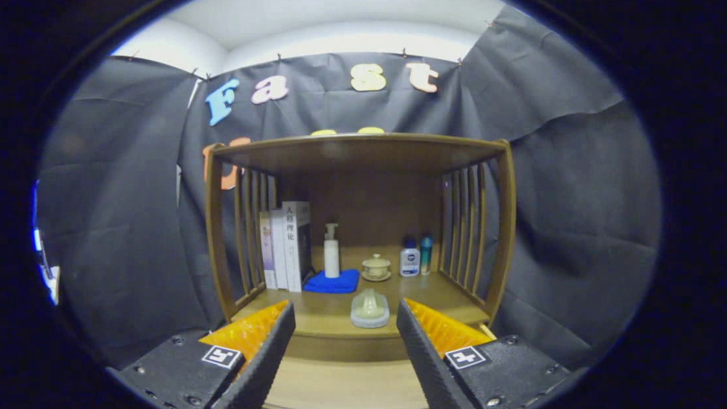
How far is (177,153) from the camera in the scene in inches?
33.40

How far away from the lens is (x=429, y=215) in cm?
65.8

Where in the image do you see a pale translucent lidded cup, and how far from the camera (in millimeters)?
(370, 309), 343 millimeters

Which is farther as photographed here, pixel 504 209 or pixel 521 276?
pixel 521 276

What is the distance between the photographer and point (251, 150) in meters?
0.331

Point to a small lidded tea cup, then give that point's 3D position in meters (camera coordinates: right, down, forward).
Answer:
(376, 268), at (0.039, 0.206, 0.575)

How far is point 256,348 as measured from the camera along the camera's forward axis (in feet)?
0.222

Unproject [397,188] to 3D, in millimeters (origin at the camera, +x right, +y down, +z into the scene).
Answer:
(108, -58, 662)

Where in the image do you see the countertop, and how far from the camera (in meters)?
(318,319), 0.361 meters

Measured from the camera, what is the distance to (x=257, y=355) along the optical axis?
0.061m

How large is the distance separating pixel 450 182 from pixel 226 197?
981 mm

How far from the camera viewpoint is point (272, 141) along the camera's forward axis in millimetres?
318

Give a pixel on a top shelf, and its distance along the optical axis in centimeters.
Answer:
[358, 151], 39.6 centimeters

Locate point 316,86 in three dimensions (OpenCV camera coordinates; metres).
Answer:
(-0.250, -0.770, 0.993)

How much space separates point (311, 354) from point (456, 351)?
41.5 centimetres

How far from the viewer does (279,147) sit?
1.114 feet

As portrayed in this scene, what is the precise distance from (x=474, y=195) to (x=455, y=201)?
3.99 inches

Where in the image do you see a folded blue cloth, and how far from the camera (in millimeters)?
(332, 282), 540 millimeters

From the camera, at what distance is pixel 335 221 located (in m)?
0.656

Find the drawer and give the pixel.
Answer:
[345, 385]

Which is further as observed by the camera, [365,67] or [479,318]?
[365,67]

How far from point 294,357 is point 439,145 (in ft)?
1.868

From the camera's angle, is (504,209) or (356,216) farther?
(356,216)
